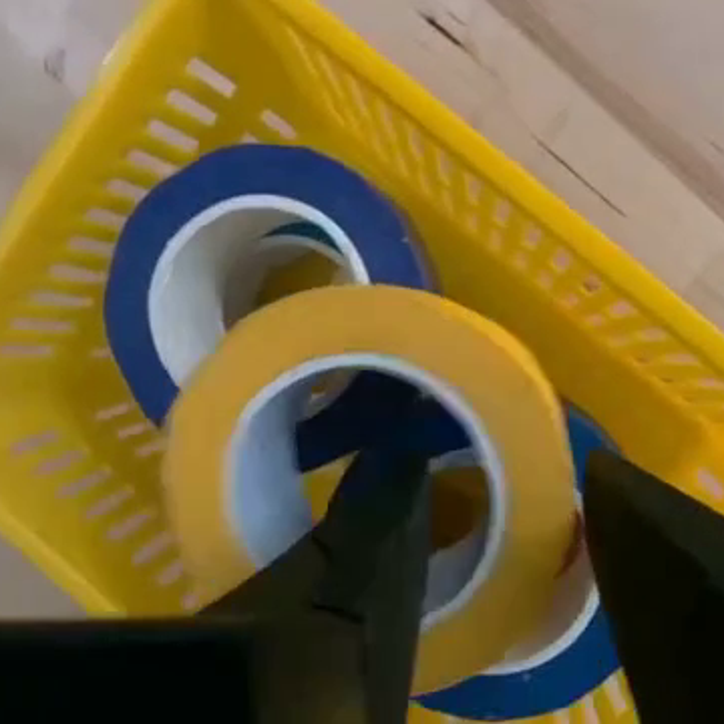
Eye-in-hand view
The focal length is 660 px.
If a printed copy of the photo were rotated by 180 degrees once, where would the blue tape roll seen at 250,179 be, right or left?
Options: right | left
right
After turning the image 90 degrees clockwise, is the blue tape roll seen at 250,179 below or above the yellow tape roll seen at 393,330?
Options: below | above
above
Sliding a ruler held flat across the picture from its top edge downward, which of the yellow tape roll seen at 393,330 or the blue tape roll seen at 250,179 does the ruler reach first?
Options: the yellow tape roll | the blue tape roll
the blue tape roll
